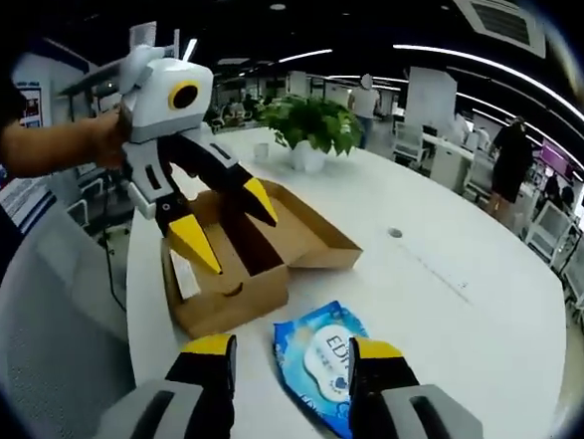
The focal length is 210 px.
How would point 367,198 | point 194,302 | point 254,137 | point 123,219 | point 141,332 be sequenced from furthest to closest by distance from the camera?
point 123,219 → point 254,137 → point 367,198 → point 141,332 → point 194,302

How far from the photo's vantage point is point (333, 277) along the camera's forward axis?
14.23 inches

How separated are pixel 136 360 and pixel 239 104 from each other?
20.319 ft

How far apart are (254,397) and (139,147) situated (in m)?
0.292

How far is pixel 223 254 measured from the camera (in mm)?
401

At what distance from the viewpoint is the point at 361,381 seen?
0.060 m

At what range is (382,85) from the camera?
15.590ft

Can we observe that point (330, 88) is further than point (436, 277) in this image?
Yes

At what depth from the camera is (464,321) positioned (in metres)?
0.256

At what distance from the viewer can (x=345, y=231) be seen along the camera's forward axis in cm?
47.9

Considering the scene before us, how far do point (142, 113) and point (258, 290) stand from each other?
0.760ft

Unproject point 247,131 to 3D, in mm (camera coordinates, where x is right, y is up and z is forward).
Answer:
(-372, 743, 1639)

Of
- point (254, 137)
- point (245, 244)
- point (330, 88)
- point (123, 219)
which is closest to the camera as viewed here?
point (245, 244)

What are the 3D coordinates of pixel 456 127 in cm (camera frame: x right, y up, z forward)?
(390.1, 231.9, 356.2)

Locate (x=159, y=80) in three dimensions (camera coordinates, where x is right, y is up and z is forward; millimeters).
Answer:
(-96, 106, 107)

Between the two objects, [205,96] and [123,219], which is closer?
[205,96]

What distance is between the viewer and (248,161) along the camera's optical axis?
0.906m

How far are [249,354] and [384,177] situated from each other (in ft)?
2.624

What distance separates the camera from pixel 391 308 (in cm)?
30.0

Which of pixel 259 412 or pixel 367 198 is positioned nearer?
pixel 259 412

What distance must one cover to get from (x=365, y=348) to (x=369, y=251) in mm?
361

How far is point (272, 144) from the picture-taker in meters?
1.199

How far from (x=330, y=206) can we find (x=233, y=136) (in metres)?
1.200
